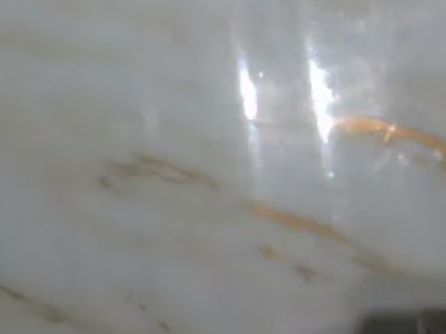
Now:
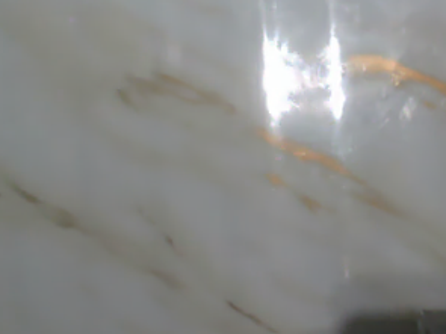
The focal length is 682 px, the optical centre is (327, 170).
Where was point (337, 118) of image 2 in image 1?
[325, 182]
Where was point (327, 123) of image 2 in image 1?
[315, 188]
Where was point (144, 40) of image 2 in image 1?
[121, 122]
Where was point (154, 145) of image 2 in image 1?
[141, 230]
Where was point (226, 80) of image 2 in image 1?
[208, 156]
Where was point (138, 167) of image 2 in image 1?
[125, 253]
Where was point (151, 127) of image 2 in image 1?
[136, 211]
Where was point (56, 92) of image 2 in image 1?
[35, 185]
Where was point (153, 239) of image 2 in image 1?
[148, 328]
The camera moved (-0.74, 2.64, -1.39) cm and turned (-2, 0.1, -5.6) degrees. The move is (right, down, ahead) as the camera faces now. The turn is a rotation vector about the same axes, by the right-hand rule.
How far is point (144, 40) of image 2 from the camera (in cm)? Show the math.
In image 1: (121, 122)
Lens distortion: small
With the camera's turn undone = (121, 122) rotated by (2, -0.1, 5.6) degrees = (126, 78)
Disparity in y = 78 - 40 = 38 px
Pixels from centre = 78 - 170 = -92 px
Depth = (focal length × move down - pixels from centre × move ahead) / disparity = (682 × 2.64 - (-92) × (-1.39)) / 38 = (1800.48 - 127.88) / 38 = 1672.6 / 38 = 44.0 cm
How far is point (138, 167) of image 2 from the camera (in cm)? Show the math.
In image 1: (125, 253)
Lens distortion: small
With the camera's turn undone = (125, 253) rotated by (2, -0.1, 5.6) degrees = (118, 209)
Disparity in y = 209 - 167 = 42 px
Pixels from centre = 209 - 170 = 39 px
Depth = (focal length × move down - pixels from centre × move ahead) / disparity = (682 × 2.64 - 39 × (-1.39)) / 42 = (1800.48 - (-54.21)) / 42 = 1854.69 / 42 = 44.2 cm
